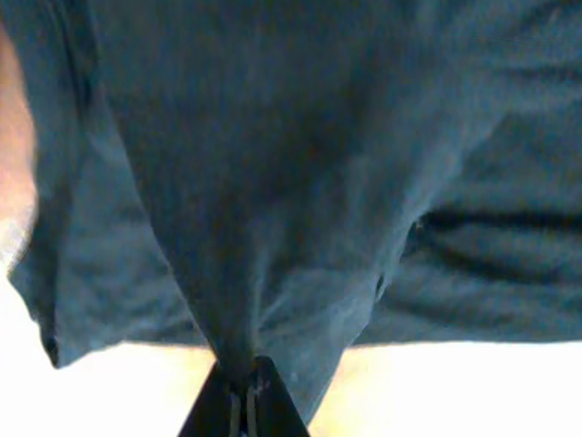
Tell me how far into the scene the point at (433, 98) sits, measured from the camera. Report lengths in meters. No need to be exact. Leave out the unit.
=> 0.20
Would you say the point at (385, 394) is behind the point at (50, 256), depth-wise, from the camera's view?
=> Yes.
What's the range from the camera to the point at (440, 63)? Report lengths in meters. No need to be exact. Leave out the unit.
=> 0.20
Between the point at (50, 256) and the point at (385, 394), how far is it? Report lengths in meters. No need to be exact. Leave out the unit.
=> 0.20
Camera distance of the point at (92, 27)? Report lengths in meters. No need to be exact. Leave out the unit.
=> 0.18
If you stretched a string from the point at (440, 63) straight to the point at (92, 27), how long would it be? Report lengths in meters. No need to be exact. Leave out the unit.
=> 0.14
